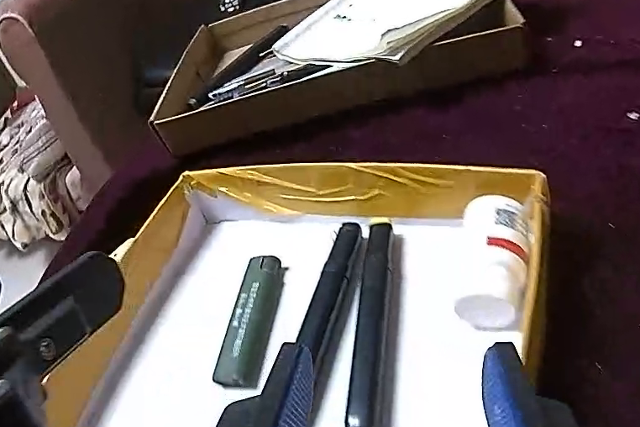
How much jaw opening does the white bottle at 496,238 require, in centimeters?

approx. 2.8 centimeters

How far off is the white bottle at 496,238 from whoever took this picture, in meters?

approx. 0.227 meters

